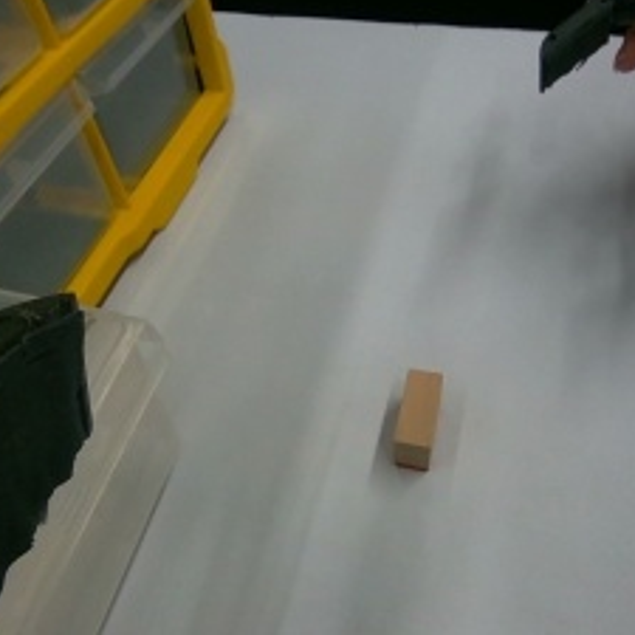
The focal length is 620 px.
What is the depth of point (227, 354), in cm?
30.5
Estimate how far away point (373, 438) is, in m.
0.271
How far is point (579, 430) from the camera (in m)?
0.268
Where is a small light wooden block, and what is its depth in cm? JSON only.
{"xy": [416, 430], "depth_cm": 24.6}
